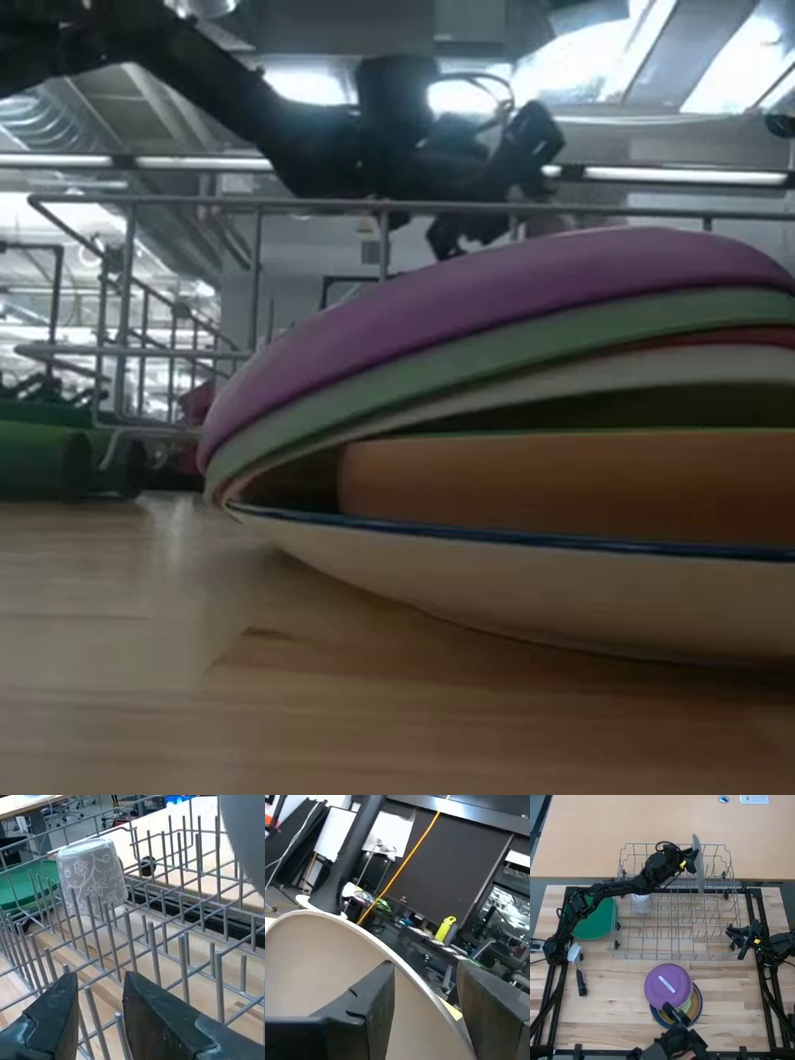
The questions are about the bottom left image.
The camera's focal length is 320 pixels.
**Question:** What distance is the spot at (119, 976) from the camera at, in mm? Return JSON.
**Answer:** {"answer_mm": 393}

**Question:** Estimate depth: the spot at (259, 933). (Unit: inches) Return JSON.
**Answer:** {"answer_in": 16.9}

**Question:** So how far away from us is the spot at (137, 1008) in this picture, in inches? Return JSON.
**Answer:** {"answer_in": 3.6}

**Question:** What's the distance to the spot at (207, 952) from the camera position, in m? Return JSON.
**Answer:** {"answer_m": 0.433}

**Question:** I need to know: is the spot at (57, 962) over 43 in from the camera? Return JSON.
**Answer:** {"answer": false}

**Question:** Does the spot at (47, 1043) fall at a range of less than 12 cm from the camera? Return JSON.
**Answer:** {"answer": true}

